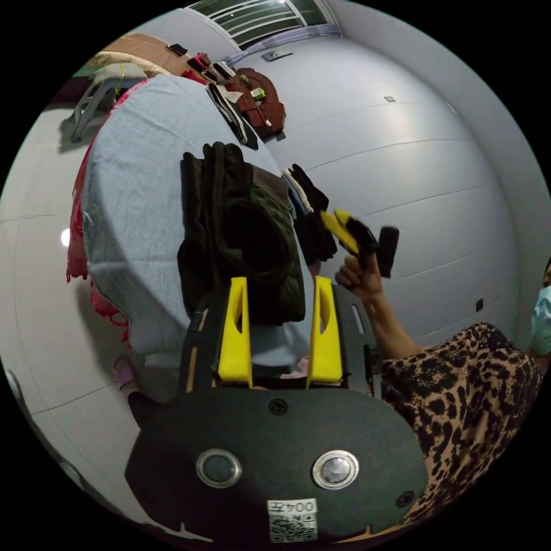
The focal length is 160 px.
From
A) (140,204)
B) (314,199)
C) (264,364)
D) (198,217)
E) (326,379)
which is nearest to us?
(326,379)

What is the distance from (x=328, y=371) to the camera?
0.063 metres

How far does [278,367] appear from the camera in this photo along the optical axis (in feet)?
1.308

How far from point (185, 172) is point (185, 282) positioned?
0.241 metres

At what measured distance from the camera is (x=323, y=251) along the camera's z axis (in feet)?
3.426

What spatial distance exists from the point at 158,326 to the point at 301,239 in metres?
1.019

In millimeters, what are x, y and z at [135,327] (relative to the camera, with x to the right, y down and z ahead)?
(-172, 55, 145)

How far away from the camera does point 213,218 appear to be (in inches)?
9.60

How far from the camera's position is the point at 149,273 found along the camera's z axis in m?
0.174

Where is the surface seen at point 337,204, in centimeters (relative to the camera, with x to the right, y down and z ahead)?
(56.7, -73.1, 135.3)

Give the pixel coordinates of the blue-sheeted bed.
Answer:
(132,189)

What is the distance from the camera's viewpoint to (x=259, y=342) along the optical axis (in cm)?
35.8

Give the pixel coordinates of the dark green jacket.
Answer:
(241, 229)

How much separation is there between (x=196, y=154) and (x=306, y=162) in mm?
1484

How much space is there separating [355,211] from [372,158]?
59.7 cm

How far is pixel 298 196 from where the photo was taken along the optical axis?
1.033 m

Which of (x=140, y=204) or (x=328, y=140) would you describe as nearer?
(x=140, y=204)

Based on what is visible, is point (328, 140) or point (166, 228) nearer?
point (166, 228)

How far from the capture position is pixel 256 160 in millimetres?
736
